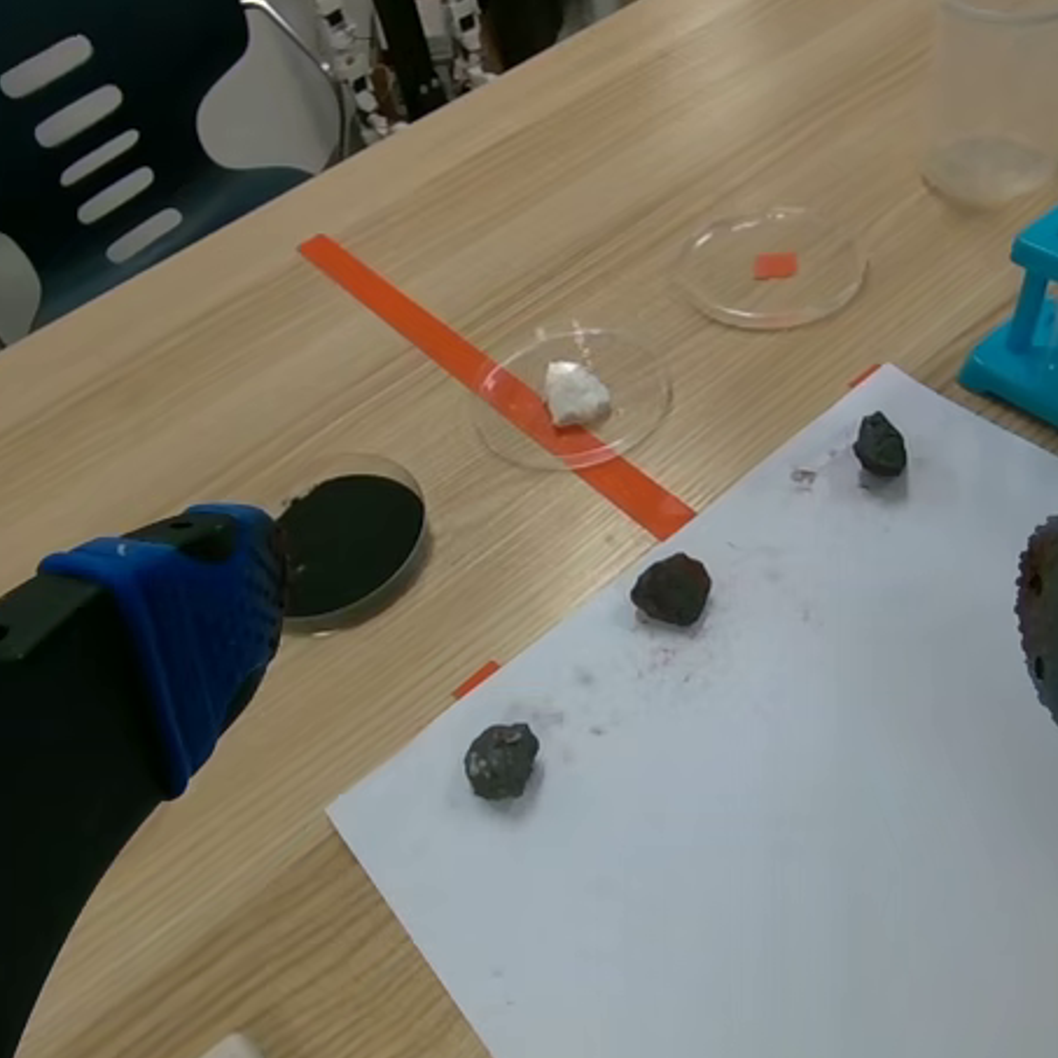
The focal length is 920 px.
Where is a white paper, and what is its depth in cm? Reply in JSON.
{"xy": [809, 853], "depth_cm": 28.2}
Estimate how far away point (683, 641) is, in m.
0.34
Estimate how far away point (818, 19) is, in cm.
61.3
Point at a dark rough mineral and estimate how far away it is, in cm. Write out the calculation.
Position in the image: (503, 755)
Endpoints: (502, 725), (502, 797)
Span in the image = 797 - 725 = 72 px
True span ≈ 2.3 cm
Depth = focal length × true span / span in the image = 920 × 2.3 / 72 = 29.4 cm
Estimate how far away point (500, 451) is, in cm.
41.0
